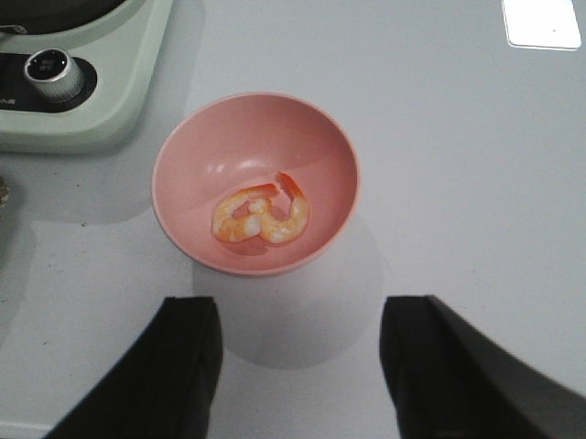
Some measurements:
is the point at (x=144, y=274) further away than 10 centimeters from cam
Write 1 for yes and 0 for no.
1

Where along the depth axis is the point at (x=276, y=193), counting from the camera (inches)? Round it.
approximately 13 inches

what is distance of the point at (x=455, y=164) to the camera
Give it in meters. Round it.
approximately 0.36 meters

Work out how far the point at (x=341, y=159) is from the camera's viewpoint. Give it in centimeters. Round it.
approximately 31 centimeters

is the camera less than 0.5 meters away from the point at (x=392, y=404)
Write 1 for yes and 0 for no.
1

